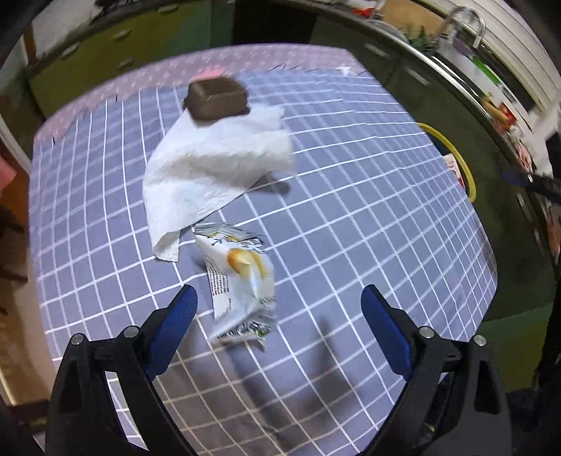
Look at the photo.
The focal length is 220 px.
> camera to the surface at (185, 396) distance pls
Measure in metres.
Roughly 0.111 m from the viewpoint.
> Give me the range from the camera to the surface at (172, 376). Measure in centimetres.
Close to 11.6 cm.
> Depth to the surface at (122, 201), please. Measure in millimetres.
It's about 160 mm away.
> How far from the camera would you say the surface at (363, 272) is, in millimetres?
175 mm from the camera.
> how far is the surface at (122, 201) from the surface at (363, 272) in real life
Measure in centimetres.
About 22.7 cm, straight-line.
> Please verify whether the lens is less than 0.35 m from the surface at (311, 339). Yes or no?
yes
